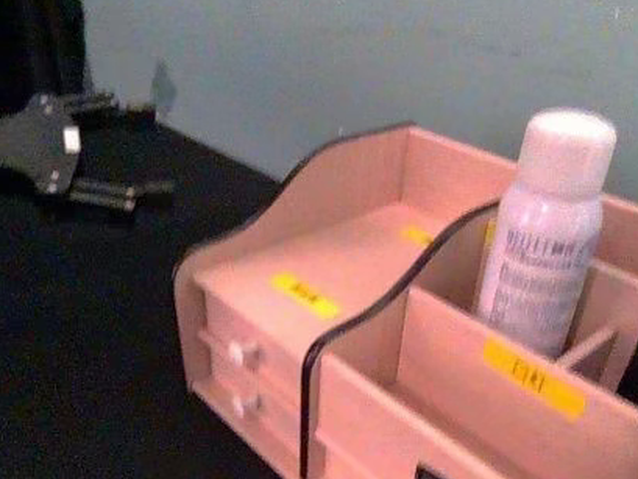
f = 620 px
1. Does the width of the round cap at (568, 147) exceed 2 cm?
yes
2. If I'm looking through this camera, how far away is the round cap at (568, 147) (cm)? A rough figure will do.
24 cm
